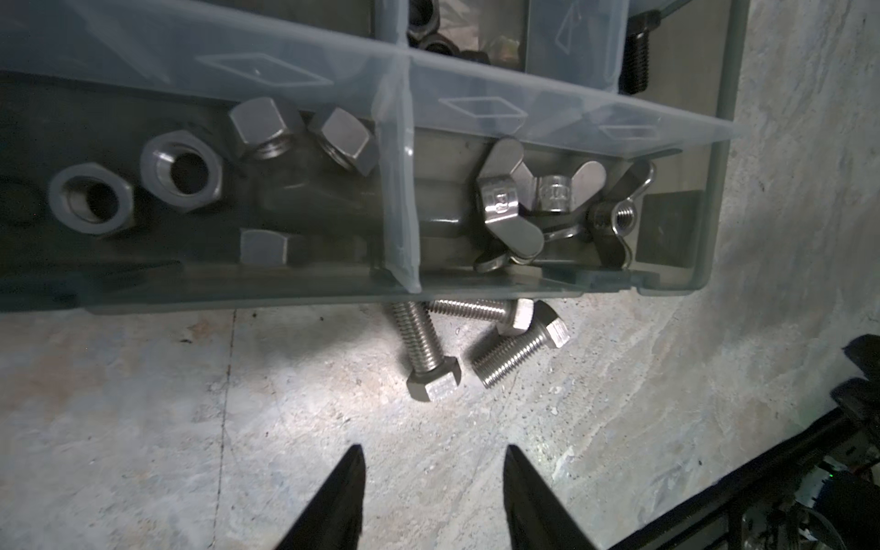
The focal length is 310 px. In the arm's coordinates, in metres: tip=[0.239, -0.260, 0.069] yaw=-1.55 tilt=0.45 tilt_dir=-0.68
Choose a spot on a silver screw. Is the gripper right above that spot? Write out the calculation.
Silver screw: pixel (548, 333)
Going straight down, the gripper lands at: (392, 375)
Gap right in the picture: about 0.074 m
Gap up in the picture: about 0.019 m
Picture right, in the arm's axes = (cos(yaw), sin(yaw)) = (cos(-1.55), sin(-1.55)) = (0.021, -1.000)
Picture up, in the arm's axes = (-sin(yaw), cos(yaw)) = (1.000, 0.021)
Move = gap right * picture right + gap up * picture up = 0.074 * (0.021, -1.000) + 0.019 * (1.000, 0.021) = (0.021, -0.074) m
Target = tip + move = (0.239, -0.260) + (0.021, -0.074) = (0.260, -0.334) m
Length of the move = sqrt(0.021^2 + (-0.074)^2) = 0.077 m
Lined up (within 0.02 m)? 0.077 >= 0.02, so no
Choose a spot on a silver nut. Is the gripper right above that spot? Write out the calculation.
Silver nut: pixel (346, 140)
Going straight down, the gripper lands at: (392, 375)
Gap right in the picture: about -0.020 m
Gap up in the picture: about 0.094 m
Picture right, in the arm's axes = (cos(yaw), sin(yaw)) = (cos(-1.55), sin(-1.55)) = (0.021, -1.000)
Picture up, in the arm's axes = (-sin(yaw), cos(yaw)) = (1.000, 0.021)
Move = gap right * picture right + gap up * picture up = -0.020 * (0.021, -1.000) + 0.094 * (1.000, 0.021) = (0.094, 0.022) m
Target = tip + move = (0.239, -0.260) + (0.094, 0.022) = (0.333, -0.238) m
Length of the move = sqrt(0.094^2 + 0.022^2) = 0.097 m
Lined up (within 0.02 m)? 0.097 >= 0.02, so no
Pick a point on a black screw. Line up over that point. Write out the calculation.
Black screw: pixel (643, 24)
Going straight down, the gripper lands at: (392, 375)
Gap right in the picture: about 0.123 m
Gap up in the picture: about 0.160 m
Picture right, in the arm's axes = (cos(yaw), sin(yaw)) = (cos(-1.55), sin(-1.55)) = (0.021, -1.000)
Picture up, in the arm's axes = (-sin(yaw), cos(yaw)) = (1.000, 0.021)
Move = gap right * picture right + gap up * picture up = 0.123 * (0.021, -1.000) + 0.160 * (1.000, 0.021) = (0.163, -0.120) m
Target = tip + move = (0.239, -0.260) + (0.163, -0.120) = (0.402, -0.380) m
Length of the move = sqrt(0.163^2 + (-0.120)^2) = 0.202 m
Lined up before the move (within 0.02 m)? 0.202 >= 0.02, so no
